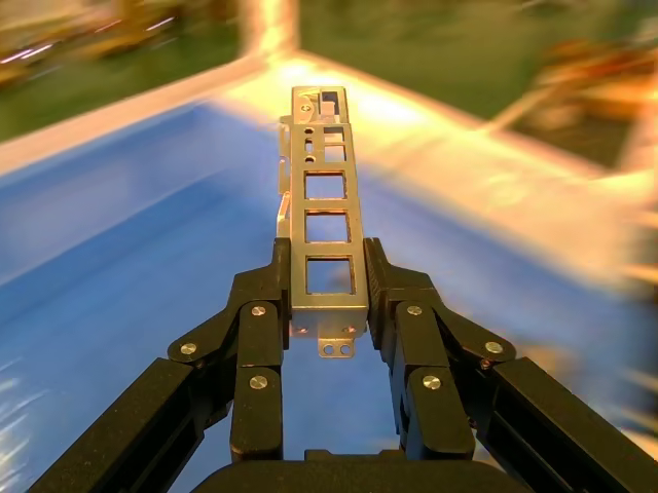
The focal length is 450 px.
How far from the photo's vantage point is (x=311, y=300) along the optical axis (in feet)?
0.483

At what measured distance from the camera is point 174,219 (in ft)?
1.217

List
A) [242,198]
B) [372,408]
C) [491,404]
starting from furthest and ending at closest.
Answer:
1. [242,198]
2. [372,408]
3. [491,404]

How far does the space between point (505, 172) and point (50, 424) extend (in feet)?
1.480

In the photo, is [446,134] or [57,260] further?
[446,134]

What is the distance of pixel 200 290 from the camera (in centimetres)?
31.8

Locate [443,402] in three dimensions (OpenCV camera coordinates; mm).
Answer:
(23, 31, 91)

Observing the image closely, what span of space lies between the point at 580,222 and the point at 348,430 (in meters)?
0.300

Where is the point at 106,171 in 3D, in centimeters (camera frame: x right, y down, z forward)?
(-17.6, -6.0, 34.3)

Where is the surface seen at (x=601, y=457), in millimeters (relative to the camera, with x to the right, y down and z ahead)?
(48, 37, 80)

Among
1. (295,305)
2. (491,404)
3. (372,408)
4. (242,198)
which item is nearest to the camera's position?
(491,404)

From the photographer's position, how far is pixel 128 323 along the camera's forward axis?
0.959 feet

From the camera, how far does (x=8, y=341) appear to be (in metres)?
0.274

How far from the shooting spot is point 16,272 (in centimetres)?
31.1

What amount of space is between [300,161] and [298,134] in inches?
0.63

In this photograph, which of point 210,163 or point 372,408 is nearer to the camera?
point 372,408

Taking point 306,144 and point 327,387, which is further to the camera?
point 327,387

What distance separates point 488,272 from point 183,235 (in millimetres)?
235

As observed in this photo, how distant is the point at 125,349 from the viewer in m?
0.278

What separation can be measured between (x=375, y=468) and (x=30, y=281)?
32.7 centimetres

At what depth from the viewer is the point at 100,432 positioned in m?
0.079

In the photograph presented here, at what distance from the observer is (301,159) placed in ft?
0.599
